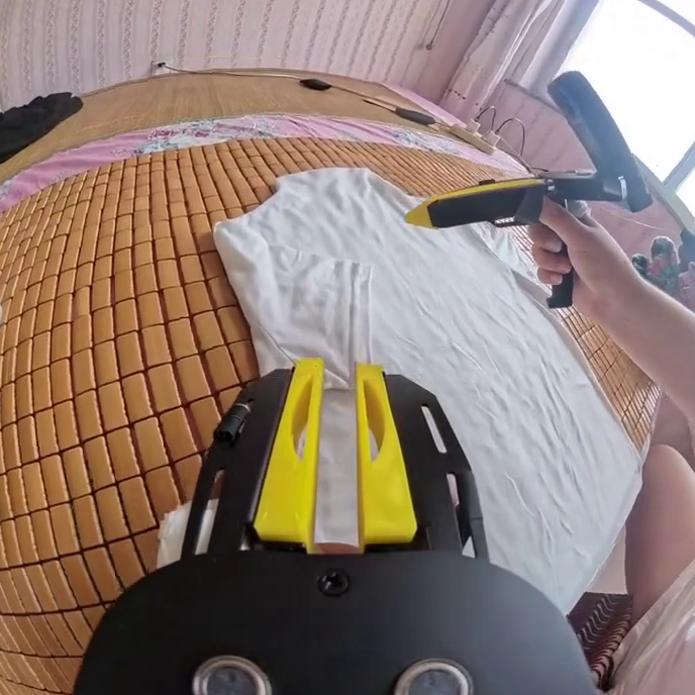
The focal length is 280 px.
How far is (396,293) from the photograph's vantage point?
1.019ft

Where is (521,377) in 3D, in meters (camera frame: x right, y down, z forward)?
(0.207, 0.034, 0.300)

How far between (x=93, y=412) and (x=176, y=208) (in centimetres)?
26.1

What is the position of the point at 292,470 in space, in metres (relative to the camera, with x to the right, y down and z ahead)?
(-0.015, 0.033, 0.072)

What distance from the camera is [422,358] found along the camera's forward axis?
275 mm

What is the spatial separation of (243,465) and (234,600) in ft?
0.124

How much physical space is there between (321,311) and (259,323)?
0.061 m

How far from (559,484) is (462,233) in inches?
14.93

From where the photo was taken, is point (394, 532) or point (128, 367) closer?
point (394, 532)

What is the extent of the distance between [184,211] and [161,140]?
0.300 metres

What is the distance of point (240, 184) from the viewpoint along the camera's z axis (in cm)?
35.4

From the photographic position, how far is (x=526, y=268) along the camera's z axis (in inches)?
17.02

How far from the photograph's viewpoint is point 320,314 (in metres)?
0.269

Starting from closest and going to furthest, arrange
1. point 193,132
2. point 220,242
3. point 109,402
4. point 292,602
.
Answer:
point 292,602
point 109,402
point 220,242
point 193,132

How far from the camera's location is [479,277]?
371mm

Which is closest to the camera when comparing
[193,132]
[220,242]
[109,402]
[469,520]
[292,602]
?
[292,602]

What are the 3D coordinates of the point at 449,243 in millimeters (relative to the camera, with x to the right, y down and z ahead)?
(149, -153, 390)

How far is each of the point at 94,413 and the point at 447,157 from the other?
2.974ft

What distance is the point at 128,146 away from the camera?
0.368 metres

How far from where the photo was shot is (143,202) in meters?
0.290

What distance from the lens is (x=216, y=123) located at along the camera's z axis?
1.544 feet

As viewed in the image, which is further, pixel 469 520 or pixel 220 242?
pixel 220 242
